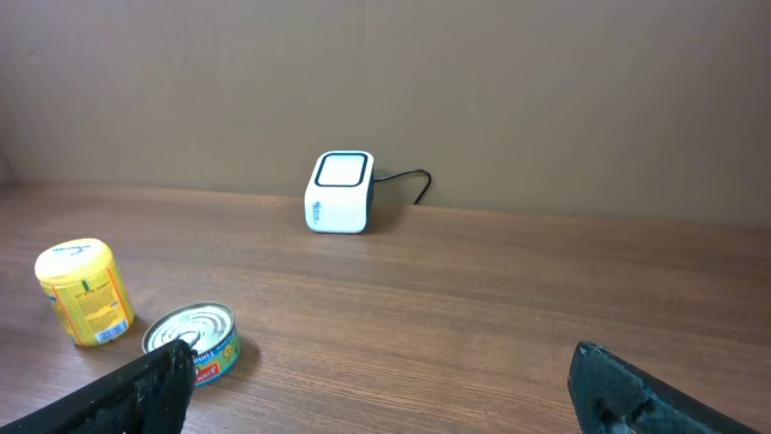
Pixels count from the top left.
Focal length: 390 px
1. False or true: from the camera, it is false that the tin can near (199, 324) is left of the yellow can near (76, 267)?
true
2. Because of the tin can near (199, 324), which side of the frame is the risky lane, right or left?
left
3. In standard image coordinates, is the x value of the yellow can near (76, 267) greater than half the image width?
no
